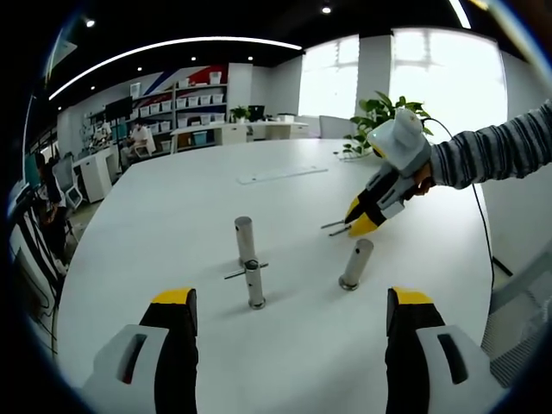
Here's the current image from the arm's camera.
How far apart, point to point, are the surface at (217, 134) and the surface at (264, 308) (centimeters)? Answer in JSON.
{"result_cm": 323.1}
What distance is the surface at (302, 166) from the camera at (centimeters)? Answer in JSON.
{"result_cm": 61.1}
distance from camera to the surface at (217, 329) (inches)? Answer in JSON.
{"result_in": 5.7}
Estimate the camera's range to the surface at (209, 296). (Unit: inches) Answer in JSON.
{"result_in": 6.9}
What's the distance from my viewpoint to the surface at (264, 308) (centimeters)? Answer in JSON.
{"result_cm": 17.3}
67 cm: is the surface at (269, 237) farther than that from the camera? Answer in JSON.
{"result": false}
